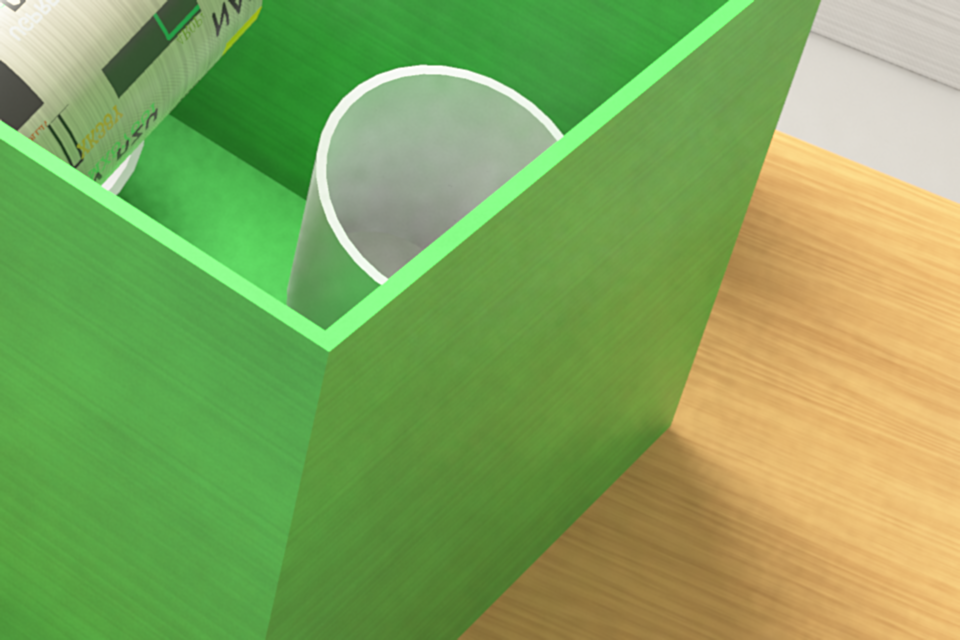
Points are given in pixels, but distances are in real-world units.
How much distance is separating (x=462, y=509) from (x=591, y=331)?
66 millimetres

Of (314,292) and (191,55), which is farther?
(314,292)

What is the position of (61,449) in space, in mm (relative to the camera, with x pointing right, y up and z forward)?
(-111, -34, 714)

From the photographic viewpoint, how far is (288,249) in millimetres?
978

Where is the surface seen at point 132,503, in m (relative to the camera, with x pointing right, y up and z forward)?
(-0.091, -0.048, 0.708)

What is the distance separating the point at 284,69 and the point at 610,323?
0.680 ft

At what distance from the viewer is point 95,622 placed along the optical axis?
746 mm

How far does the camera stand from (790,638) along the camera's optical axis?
0.89 m

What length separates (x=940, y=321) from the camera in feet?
3.36

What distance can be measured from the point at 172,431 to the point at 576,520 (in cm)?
25.9

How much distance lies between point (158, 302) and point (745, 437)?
34.8cm

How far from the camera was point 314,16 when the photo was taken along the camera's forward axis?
948 mm

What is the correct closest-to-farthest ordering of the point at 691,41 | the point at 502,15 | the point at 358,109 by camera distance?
the point at 691,41
the point at 358,109
the point at 502,15

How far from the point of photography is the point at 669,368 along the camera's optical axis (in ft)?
2.99

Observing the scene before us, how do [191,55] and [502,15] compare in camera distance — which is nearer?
[191,55]

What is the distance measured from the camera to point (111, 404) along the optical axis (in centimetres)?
69.1

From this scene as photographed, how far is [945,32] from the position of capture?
261.0cm

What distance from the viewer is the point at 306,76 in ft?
3.17

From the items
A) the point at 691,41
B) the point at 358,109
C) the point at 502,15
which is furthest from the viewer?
the point at 502,15

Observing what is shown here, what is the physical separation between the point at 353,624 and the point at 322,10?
0.27 metres

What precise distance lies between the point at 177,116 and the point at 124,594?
12.73 inches

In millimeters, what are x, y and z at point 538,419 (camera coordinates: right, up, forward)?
(18, -30, 810)
